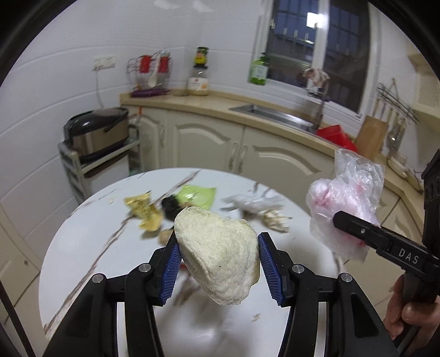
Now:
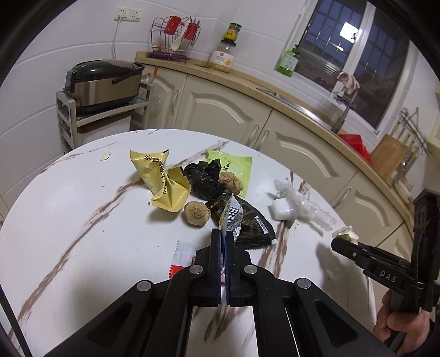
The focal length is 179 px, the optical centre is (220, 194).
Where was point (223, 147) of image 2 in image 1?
[195, 177]
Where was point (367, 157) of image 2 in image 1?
[350, 144]
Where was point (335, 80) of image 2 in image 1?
[305, 78]
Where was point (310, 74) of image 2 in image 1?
[284, 77]
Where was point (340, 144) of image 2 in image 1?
[314, 143]
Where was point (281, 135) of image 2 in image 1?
[258, 147]
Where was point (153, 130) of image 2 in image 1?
[141, 175]
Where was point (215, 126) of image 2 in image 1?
[201, 151]
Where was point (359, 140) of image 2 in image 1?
[338, 130]
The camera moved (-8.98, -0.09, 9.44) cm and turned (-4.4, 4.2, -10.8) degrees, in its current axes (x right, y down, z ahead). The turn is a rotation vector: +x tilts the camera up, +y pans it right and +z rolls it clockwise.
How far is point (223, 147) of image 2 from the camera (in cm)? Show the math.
Match in image 1: (195, 177)
Lens distortion: small
Without the rotation = (195, 177) rotated by (4.4, -4.2, 10.8) degrees = (186, 157)
Parallax in x = 186 - 223 = -37 px
Pixels from centre = 186 - 220 = -34 px
Depth = (focal length · move right - pixels from centre · move ahead) / parallax = (179 · (-8.98) - (-34) · 9.44) / (-37) = (-1607.42 - (-320.96)) / (-37) = -1286.46 / (-37) = 34.8 cm
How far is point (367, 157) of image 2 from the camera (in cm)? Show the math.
Match in image 1: (350, 144)
Lens distortion: too large to triangulate
Estimated depth ≈ 64.9 cm
